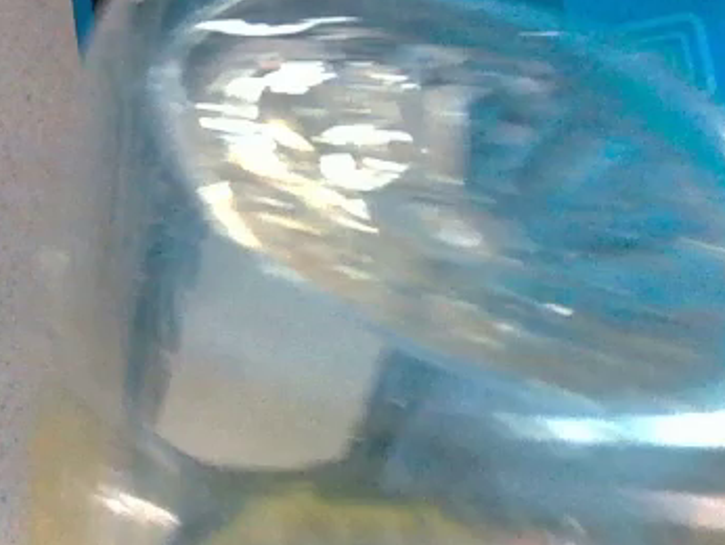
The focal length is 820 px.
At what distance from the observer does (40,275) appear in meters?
0.51

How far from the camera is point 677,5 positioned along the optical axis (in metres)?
0.70

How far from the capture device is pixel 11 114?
1.640 feet

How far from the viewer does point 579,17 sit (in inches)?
27.64

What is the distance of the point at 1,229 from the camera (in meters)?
0.46

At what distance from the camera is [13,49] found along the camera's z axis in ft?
1.70

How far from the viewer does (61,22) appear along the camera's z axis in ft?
2.03
